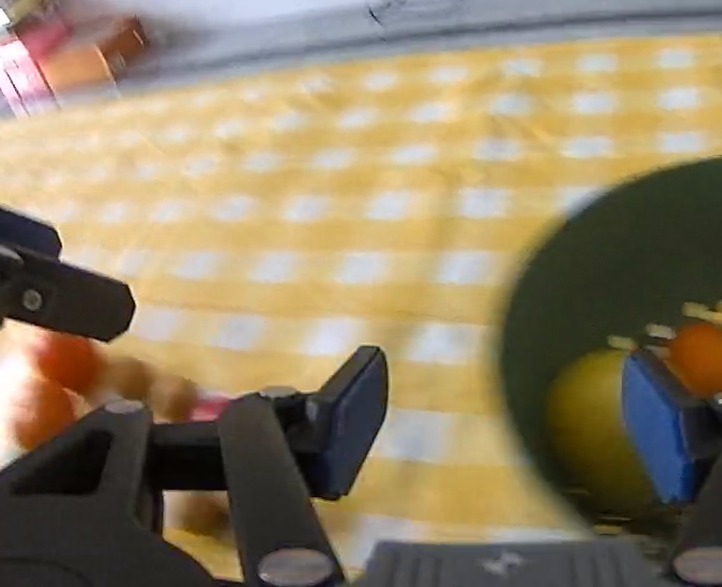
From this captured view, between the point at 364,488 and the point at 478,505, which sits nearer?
the point at 478,505

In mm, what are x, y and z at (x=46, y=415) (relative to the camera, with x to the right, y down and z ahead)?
(-181, 73, 374)

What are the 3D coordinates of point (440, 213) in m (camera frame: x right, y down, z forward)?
(0.050, -0.050, 0.442)

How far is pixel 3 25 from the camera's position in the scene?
79.86 inches

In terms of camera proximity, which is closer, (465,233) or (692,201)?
(692,201)

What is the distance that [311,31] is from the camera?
1.797m

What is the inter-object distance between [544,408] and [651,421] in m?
0.154

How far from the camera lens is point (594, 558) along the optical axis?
0.058 metres

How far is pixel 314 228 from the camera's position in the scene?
471mm

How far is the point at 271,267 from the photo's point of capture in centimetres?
45.7

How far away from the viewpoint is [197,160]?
23.28 inches

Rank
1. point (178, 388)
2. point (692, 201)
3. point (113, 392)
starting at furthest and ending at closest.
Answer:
point (113, 392)
point (178, 388)
point (692, 201)

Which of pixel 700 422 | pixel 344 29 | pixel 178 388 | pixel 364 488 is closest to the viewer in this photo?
pixel 700 422

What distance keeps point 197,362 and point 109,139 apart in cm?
36.7

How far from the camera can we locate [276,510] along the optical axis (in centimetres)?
7.3

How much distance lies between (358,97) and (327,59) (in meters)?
1.142

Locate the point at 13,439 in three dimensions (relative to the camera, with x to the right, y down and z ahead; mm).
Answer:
(-207, 90, 376)

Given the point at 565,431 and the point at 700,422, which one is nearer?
the point at 700,422

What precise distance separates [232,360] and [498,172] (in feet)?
0.685

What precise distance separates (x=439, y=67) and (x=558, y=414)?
404 millimetres

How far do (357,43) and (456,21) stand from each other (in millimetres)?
250

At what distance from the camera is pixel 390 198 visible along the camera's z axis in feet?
1.539

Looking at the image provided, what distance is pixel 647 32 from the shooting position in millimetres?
1332
